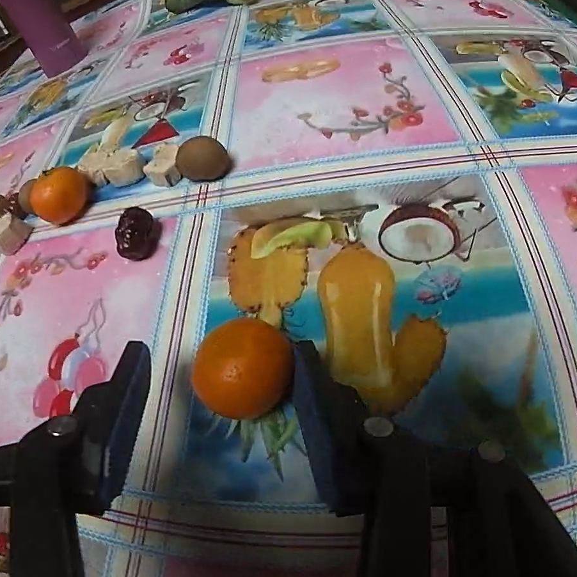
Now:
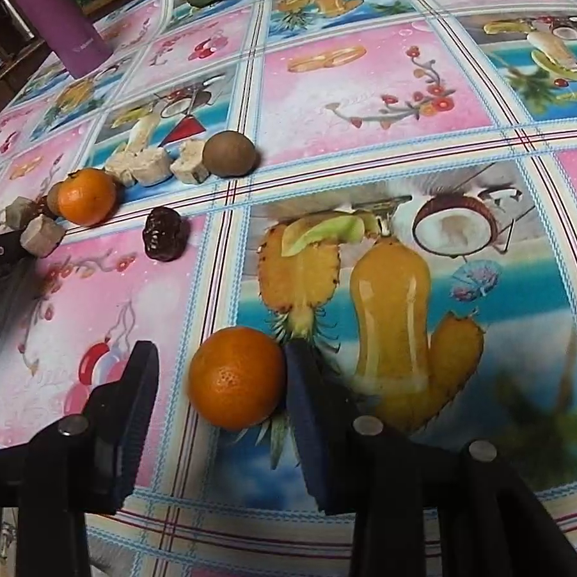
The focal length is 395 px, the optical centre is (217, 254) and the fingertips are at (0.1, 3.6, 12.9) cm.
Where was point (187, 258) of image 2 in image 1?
[157, 258]
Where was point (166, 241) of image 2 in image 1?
[138, 241]
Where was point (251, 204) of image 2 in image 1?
[222, 208]
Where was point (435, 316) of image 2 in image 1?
[399, 318]
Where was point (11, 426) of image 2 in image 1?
out of view
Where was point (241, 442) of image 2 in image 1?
[212, 435]
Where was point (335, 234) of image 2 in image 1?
[304, 238]
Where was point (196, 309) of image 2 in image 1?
[166, 307]
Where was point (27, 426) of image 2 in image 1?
out of view
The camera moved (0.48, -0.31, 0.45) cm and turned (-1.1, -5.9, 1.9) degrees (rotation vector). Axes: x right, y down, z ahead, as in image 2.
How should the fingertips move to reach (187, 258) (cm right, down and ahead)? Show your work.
Same point in image 1: (157, 258)
Lens distortion: small
With the camera's turn undone = (157, 258) rotated by (1.1, 5.9, -1.9) degrees = (198, 252)
Parallax in x = 198 − 187 = 11 px
Pixels from centre = 198 − 217 = -19 px
Depth = (focal length × move right − pixels from centre × move ahead) ÷ parallax = (395 × 0.48 − (-19) × 0.45) ÷ 11 = (189.6 − (-8.55)) ÷ 11 = 198.15 ÷ 11 = 18.0 cm
Right of the camera = (x − centre x) × depth ÷ focal length = (187 − 217) × 18.0 ÷ 395 = -1.4 cm
Down from the camera = (y − centre y) × depth ÷ focal length = (258 − 254) × 18.0 ÷ 395 = 0.2 cm
Offset = (right, down, depth) − fingertips = (-1.4, 0.2, 18.0) − (0.1, 3.6, 12.9) = (-1.5, -3.4, 5.1) cm
Between the fingers? no
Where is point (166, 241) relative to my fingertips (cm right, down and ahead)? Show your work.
Same point in image 1: (138, 241)
Lens distortion: too large to triangulate
Estimated depth ≈ 17.3 cm
Right of the camera = (x − centre x) × depth ÷ focal length = (166 − 217) × 17.3 ÷ 395 = -2.2 cm
Down from the camera = (y − centre y) × depth ÷ focal length = (241 − 254) × 17.3 ÷ 395 = -0.6 cm
Offset = (right, down, depth) − fingertips = (-2.2, -0.6, 17.3) − (0.1, 3.6, 12.9) = (-2.3, -4.2, 4.4) cm
Between the fingers? no
